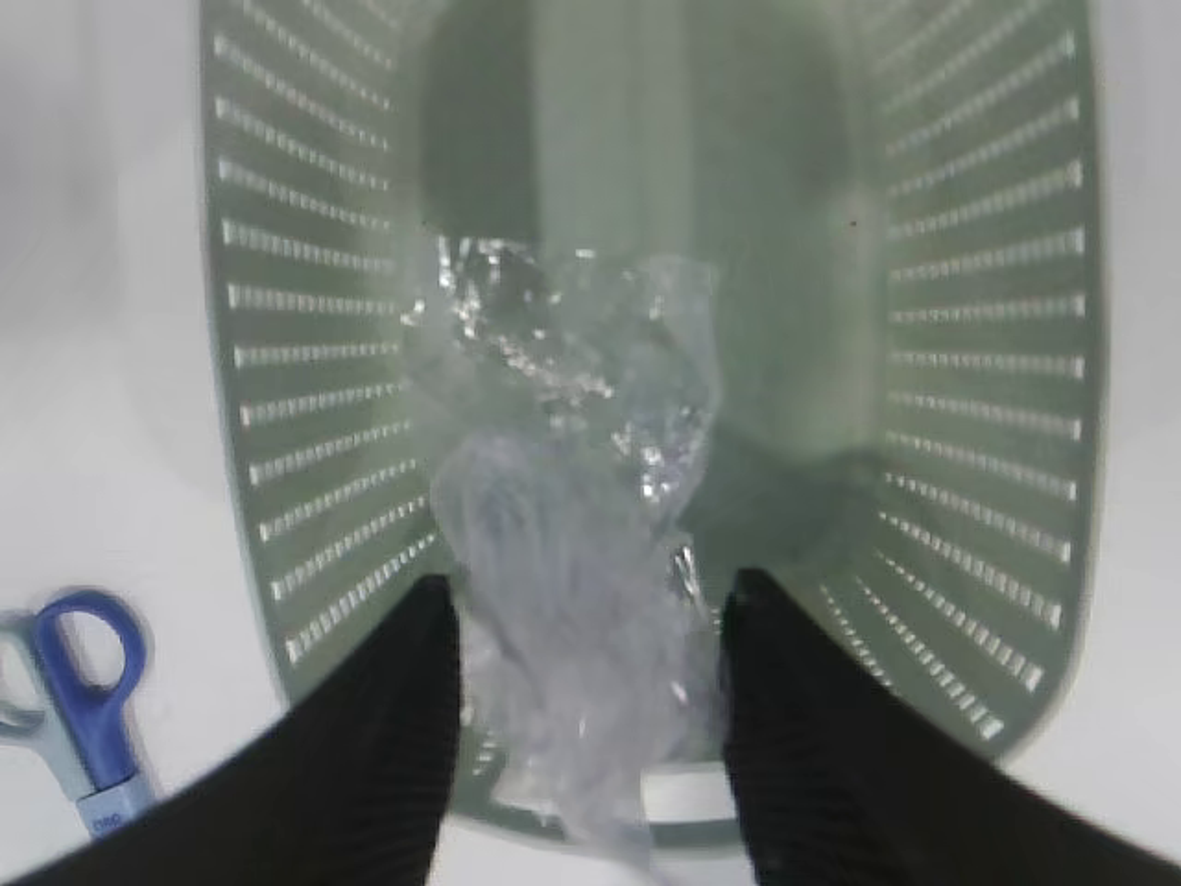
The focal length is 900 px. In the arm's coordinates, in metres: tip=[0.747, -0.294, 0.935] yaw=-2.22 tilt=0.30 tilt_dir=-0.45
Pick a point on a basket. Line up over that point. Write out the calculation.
Basket: at (962, 370)
Where the gripper would land: (606, 440)
Gap right in the image ≈ 0.082 m
Gap up in the image ≈ 0.022 m
Image right, in the arm's axes = (cos(yaw), sin(yaw)) = (cos(-2.22), sin(-2.22)) = (-0.605, -0.797)
Image up, in the arm's axes = (-sin(yaw), cos(yaw)) = (0.797, -0.605)
Move = gap right * image right + gap up * image up = 0.082 * (-0.605, -0.797) + 0.022 * (0.797, -0.605) = (-0.032, -0.079) m
Target = tip + move = (0.747, -0.294) + (-0.032, -0.079) = (0.715, -0.373) m
Distance to move = sqrt((-0.032)^2 + (-0.079)^2) = 0.085 m
Lined up already (within 0.02 m)? 0.085 >= 0.02, so no
